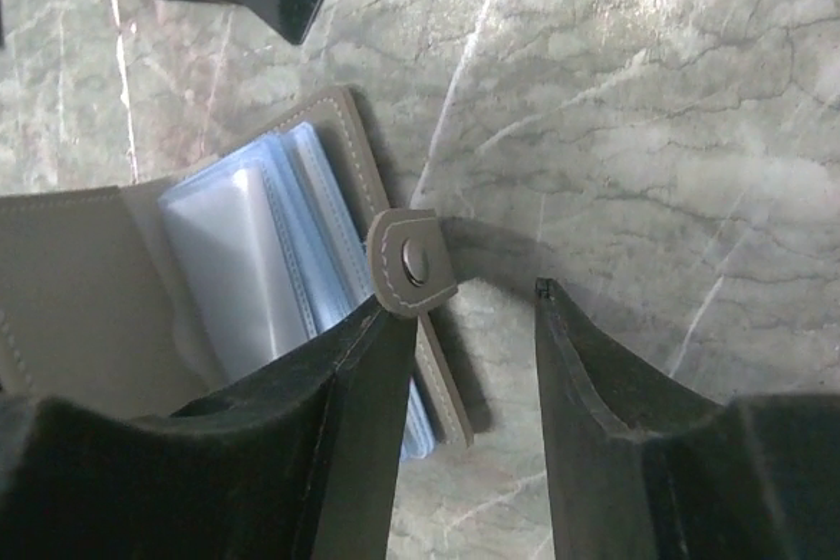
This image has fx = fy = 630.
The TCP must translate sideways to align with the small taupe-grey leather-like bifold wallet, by 94 mm to the left.
